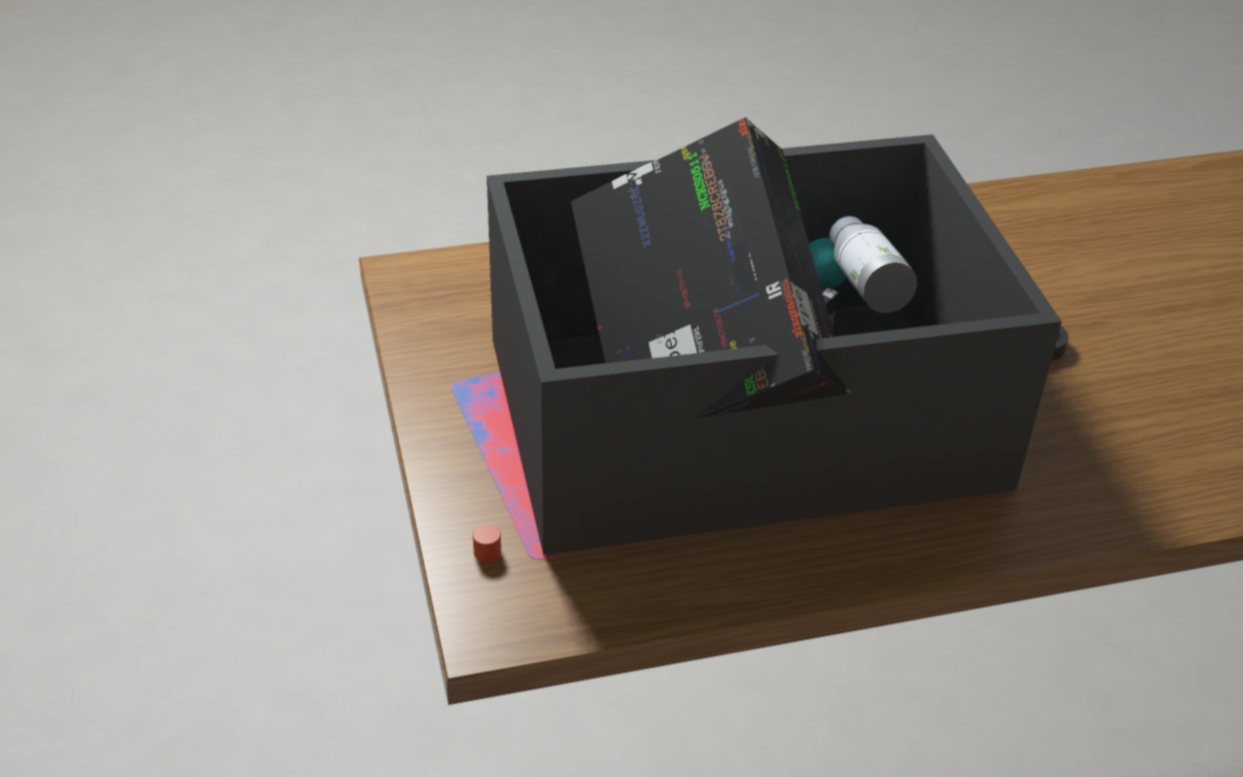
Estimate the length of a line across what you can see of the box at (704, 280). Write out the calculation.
Physical size ≈ 16.7 cm
Edge pixels: (594, 311), (810, 251)
Apparent size = √((810 − 594)² + (311 − 251)²) = 224 px
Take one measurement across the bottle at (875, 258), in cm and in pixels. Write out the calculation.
Physical size ≈ 4.3 cm
Edge pixels: (849, 281), (892, 245)
Apparent size = √((892 − 849)² + (281 − 245)²) = 56 px
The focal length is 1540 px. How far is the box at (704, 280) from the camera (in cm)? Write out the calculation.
Depth = focal length × physical size ÷ apparent size = 1540 × 16.7 ÷ 224 = 114.8 cm
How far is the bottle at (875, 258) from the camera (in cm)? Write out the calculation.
Depth = focal length × physical size ÷ apparent size = 1540 × 4.3 ÷ 56 = 118.2 cm
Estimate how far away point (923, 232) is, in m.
1.318
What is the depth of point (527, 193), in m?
1.241
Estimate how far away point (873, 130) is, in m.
2.998
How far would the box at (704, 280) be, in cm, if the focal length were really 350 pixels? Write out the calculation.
Depth = focal length × physical size ÷ apparent size = 350 × 16.7 ÷ 224 = 26.1 cm
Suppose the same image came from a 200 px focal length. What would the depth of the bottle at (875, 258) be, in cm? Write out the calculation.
Depth = focal length × physical size ÷ apparent size = 200 × 4.3 ÷ 56 = 15.4 cm
